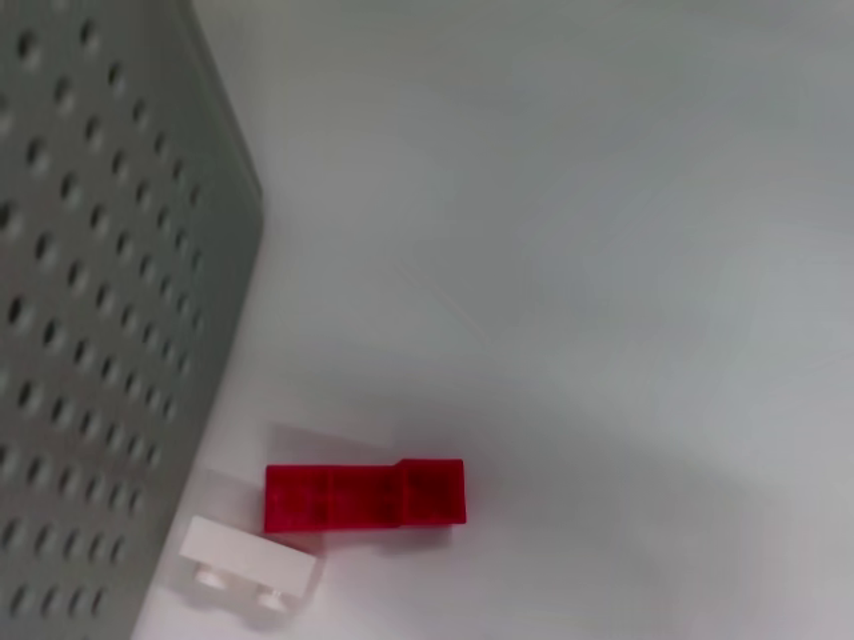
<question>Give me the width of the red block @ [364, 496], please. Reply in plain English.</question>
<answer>15 mm wide.</answer>
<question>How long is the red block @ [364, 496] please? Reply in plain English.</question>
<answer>It's about 47 mm long.</answer>
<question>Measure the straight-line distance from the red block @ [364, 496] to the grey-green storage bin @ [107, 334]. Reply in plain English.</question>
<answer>~78 mm</answer>
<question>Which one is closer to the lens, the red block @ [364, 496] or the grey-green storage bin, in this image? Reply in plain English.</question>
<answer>The grey-green storage bin is in front.</answer>
